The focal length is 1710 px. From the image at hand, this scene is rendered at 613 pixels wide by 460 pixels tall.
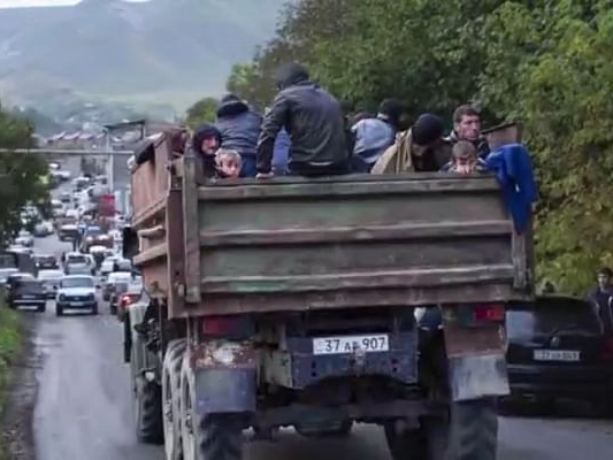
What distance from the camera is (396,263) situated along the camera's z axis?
34.6 ft

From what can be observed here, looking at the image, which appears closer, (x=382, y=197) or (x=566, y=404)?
(x=382, y=197)

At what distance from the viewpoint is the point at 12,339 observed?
118 feet

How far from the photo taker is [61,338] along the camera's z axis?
4142 cm

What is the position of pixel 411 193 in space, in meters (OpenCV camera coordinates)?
(0.65, -0.22, 10.58)

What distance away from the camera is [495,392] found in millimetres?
10671

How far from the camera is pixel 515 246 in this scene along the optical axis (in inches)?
420

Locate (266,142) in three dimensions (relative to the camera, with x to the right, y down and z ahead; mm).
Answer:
(-255, -558, 10807)

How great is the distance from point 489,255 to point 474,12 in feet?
53.9

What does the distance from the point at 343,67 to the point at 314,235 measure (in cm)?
2039

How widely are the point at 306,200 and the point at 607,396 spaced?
8064 millimetres

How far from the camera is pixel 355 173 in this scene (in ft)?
37.2

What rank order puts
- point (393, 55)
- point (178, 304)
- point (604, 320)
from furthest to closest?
point (393, 55) > point (604, 320) > point (178, 304)

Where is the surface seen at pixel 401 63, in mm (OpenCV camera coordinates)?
(1631, -2840, 29129)

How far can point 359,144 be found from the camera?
39.6 ft

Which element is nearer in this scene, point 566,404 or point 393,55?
point 566,404

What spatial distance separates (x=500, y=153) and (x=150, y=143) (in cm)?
327

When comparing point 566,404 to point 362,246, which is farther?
point 566,404

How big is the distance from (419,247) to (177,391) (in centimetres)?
202

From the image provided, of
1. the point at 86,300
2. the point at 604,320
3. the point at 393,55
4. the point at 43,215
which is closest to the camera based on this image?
the point at 604,320

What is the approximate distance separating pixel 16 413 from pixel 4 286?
38.1 metres

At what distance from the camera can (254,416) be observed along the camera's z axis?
10.8m

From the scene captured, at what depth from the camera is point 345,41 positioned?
3334cm
